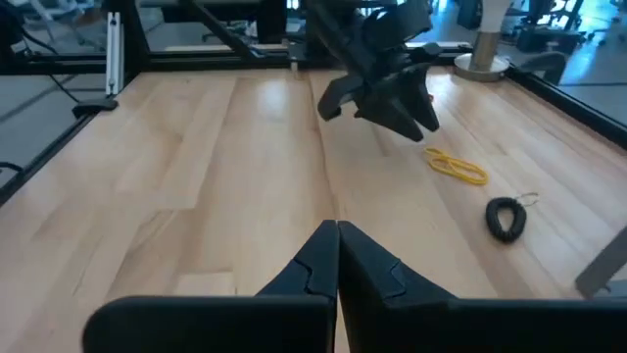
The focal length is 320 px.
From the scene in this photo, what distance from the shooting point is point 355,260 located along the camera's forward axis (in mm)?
77

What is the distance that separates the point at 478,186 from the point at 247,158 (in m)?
0.266

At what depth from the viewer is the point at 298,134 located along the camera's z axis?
430 millimetres

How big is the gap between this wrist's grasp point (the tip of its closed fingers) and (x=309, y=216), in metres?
0.197

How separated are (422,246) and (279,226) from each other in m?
0.129

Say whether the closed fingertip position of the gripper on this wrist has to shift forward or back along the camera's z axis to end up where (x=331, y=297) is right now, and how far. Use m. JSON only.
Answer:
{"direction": "back", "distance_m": 0.051}

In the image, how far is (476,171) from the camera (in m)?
0.364

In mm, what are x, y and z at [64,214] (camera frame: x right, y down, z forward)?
(-242, 35, 307)

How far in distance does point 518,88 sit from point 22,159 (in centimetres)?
76.4

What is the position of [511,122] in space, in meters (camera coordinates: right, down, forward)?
(0.297, -0.084, 0.464)

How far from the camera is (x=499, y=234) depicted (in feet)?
0.912

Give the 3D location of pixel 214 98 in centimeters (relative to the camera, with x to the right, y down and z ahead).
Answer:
(-16.2, -13.4, 52.8)

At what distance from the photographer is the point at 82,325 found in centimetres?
21.8

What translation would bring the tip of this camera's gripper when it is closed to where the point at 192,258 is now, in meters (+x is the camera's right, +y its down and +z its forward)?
(-0.110, 0.049, 0.156)

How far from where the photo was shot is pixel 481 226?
294mm

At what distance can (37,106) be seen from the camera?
0.501 meters

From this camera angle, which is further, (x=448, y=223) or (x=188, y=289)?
(x=448, y=223)

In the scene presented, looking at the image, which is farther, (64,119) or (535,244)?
(64,119)

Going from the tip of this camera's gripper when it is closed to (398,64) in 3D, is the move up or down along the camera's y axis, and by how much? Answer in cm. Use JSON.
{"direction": "up", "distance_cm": 14.9}

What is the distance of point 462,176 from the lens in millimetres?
354

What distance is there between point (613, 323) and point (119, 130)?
20.06 inches

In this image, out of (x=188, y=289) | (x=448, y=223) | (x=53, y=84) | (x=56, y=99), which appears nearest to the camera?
(x=188, y=289)

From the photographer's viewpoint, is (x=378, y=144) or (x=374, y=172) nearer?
(x=374, y=172)

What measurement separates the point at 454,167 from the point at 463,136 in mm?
83

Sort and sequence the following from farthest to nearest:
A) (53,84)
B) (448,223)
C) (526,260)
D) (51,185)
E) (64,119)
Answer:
1. (53,84)
2. (64,119)
3. (51,185)
4. (448,223)
5. (526,260)

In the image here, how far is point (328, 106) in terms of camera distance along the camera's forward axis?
1.100 ft

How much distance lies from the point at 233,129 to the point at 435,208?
282 mm
